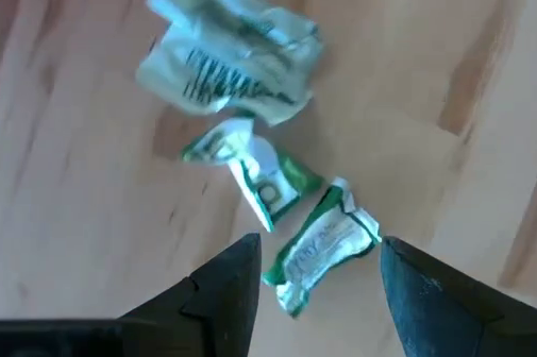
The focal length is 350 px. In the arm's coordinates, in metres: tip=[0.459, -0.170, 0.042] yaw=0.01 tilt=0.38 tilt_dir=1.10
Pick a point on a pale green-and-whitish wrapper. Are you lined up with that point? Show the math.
Pale green-and-whitish wrapper: pixel (336, 238)
Going straight down, the gripper lands at: (311, 243)
Error right in the picture: about 0.010 m
Error up in the picture: about 0.002 m
Picture right, in the arm's axes = (cos(yaw), sin(yaw)) = (cos(0.01), sin(0.01)) = (1.000, 0.010)
Picture up, in the arm's axes = (-sin(yaw), cos(yaw)) = (-0.010, 1.000)
Move = error right * picture right + error up * picture up = 0.010 * (1.000, 0.010) + 0.002 * (-0.010, 1.000) = (0.010, 0.002) m
Target = tip + move = (0.459, -0.170) + (0.010, 0.002) = (0.469, -0.168) m
Length of the move = sqrt(0.010^2 + 0.002^2) = 0.010 m
Lined up (within 0.02 m)? 0.010 < 0.02, so yes
